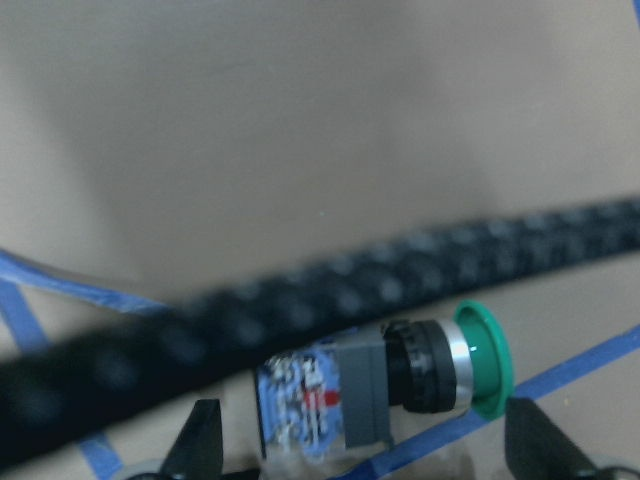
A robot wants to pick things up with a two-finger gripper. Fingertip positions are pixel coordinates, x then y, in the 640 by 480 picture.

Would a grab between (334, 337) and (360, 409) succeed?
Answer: No

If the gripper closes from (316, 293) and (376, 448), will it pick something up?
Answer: Yes

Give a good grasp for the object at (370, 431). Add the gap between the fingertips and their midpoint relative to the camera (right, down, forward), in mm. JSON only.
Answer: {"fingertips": [[368, 276], [394, 449]], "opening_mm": 66, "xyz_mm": [21, 44, 163]}

